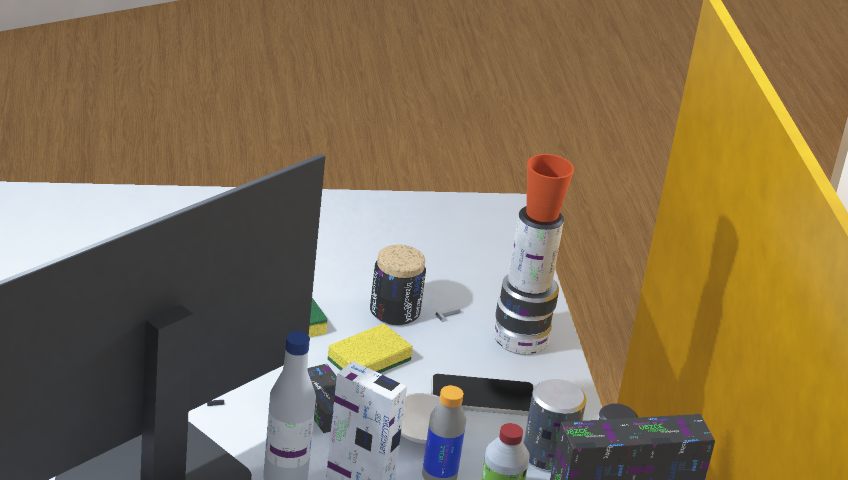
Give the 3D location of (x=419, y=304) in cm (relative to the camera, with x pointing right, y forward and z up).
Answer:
(-0.7, 276.8, -9.8)

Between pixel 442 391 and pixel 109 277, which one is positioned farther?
pixel 442 391

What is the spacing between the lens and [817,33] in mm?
5725

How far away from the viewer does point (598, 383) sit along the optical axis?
4072 millimetres

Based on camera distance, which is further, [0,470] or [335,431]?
[335,431]

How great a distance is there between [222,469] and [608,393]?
5.730ft

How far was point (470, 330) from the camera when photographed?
2.780 metres

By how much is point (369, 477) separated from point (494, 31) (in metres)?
3.223

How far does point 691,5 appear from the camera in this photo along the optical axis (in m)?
5.795

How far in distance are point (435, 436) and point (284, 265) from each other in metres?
0.304

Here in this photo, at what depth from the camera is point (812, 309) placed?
2.499m

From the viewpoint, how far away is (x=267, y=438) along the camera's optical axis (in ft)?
7.888

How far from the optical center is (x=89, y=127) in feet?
15.602

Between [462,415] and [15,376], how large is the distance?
0.610 m

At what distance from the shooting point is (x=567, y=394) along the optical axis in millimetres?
2491

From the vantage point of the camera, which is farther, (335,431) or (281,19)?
(281,19)

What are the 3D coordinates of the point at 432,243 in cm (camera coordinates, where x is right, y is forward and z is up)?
(1.4, 297.1, -0.6)
